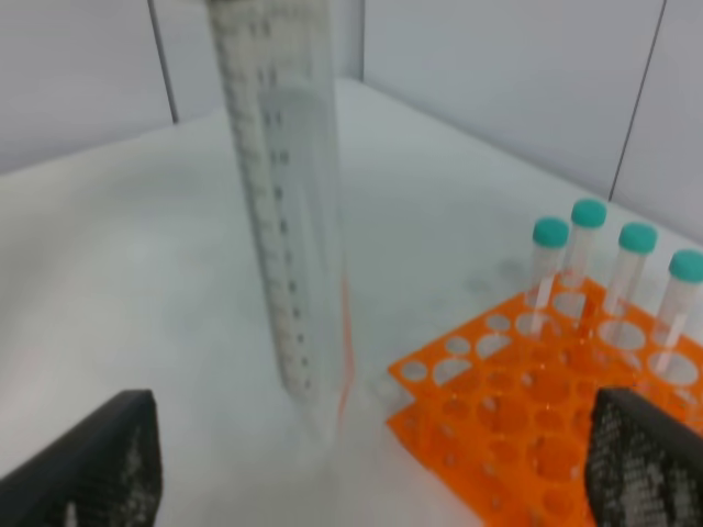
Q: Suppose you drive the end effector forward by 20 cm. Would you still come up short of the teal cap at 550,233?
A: Yes.
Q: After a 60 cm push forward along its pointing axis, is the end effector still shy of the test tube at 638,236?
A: No.
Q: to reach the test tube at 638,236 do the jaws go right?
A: Yes.
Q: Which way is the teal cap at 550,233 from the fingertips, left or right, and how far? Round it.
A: Right by 12 cm.
